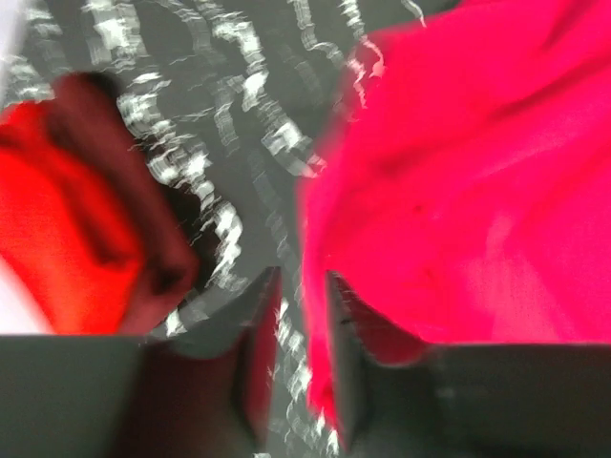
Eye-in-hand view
How far off is the spot at 348,223 from whoever took this picture (cm)?
Answer:
Roughly 22.0 centimeters.
Identify the one closer to the camera: the spot at 52,426 or the spot at 388,93.
Answer:
The spot at 52,426.
Camera distance of the spot at 587,177 (cm)?
Answer:
Roughly 15.9 centimeters.
